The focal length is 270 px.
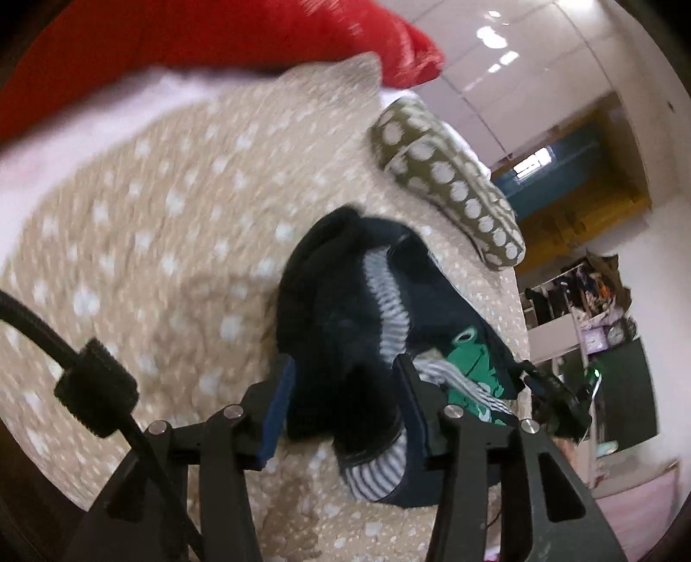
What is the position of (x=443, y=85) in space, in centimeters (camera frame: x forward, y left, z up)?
(144.1, -74.5, 153.4)

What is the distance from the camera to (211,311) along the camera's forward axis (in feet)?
0.493

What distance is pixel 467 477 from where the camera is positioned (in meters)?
0.048

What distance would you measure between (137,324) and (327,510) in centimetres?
17.3

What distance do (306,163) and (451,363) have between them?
0.270m

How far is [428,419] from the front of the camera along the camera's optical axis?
2.94 inches

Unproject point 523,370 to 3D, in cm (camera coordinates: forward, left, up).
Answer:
(36.3, -30.8, -13.6)

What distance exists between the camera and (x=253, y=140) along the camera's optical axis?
0.221 meters

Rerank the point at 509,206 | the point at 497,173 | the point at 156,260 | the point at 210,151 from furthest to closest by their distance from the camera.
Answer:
1. the point at 497,173
2. the point at 509,206
3. the point at 210,151
4. the point at 156,260

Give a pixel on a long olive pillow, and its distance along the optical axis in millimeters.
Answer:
(449, 185), 376 millimeters

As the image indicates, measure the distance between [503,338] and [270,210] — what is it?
0.470m

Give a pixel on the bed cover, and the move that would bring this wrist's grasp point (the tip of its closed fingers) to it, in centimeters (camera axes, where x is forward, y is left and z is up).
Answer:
(172, 225), offset (1.9, 11.6, 7.9)

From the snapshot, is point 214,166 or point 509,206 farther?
point 509,206

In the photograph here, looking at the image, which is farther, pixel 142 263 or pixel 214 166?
pixel 214 166

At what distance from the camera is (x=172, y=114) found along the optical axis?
162mm

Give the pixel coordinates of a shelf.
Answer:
[592, 311]

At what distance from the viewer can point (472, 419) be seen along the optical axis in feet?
0.231

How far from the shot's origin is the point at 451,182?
1.222ft

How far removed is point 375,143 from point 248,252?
1.061 ft

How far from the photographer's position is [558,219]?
7.244ft

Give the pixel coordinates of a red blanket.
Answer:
(194, 39)

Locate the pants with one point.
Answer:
(345, 311)
